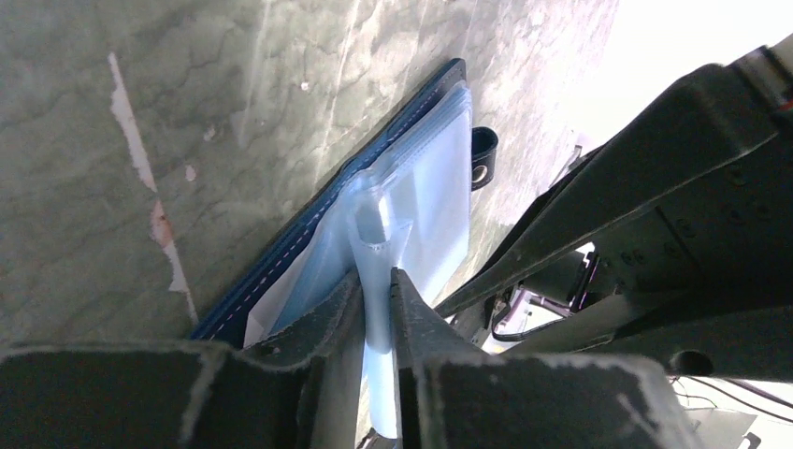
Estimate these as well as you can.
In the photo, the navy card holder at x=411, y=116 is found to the right of the gripper.
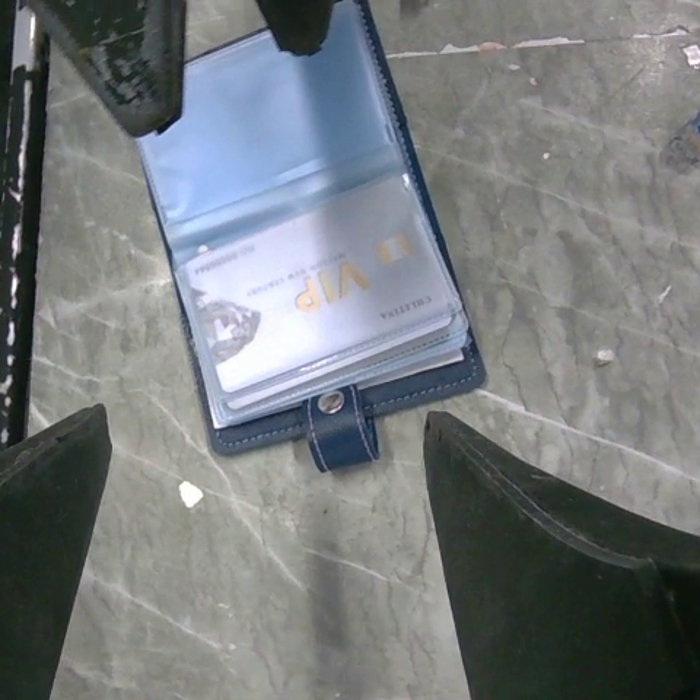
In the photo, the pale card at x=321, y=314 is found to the right of the gripper.
